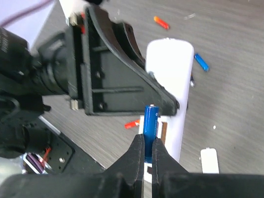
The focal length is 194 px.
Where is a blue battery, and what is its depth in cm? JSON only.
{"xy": [150, 123], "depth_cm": 13.8}
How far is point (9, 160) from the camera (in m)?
0.531
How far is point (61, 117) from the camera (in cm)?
48.8
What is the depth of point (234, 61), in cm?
35.5
